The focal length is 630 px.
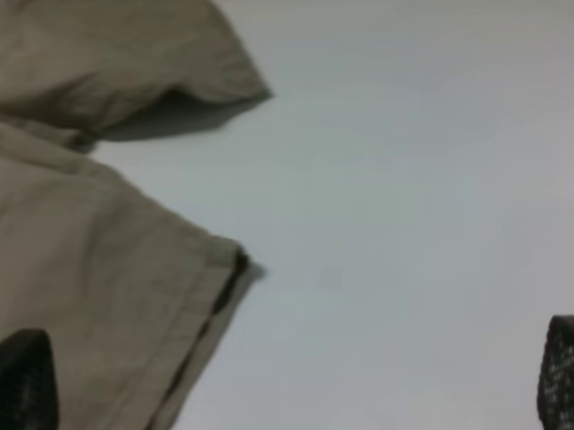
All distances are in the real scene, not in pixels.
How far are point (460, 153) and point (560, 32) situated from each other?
0.650ft

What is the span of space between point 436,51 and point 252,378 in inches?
14.21

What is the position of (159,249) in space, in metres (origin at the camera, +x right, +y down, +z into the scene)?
(-0.088, 0.024, 0.434)

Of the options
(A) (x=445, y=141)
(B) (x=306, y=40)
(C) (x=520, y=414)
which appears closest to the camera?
(C) (x=520, y=414)

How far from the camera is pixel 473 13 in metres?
0.628

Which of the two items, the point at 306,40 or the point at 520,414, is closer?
the point at 520,414

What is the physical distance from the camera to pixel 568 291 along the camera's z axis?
42.0 centimetres

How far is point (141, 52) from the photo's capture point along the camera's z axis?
0.573 m

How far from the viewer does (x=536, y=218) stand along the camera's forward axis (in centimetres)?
46.0

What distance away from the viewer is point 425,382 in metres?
0.382

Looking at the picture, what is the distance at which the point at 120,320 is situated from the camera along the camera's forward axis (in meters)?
0.407

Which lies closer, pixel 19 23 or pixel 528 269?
pixel 528 269

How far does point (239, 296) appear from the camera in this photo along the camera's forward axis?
421mm

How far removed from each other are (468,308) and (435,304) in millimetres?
21

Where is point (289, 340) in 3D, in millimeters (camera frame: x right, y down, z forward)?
(1, 80, 401)

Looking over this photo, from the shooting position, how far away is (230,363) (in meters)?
0.391

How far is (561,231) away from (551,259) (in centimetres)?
2.8

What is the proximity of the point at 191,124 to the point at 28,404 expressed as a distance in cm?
44.0

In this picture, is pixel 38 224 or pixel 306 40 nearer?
pixel 38 224

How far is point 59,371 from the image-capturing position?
1.263ft

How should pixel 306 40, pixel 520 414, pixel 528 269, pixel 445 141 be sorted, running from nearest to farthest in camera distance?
1. pixel 520 414
2. pixel 528 269
3. pixel 445 141
4. pixel 306 40

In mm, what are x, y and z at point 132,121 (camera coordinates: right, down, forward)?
(-132, -80, 534)

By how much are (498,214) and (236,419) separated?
0.238 m
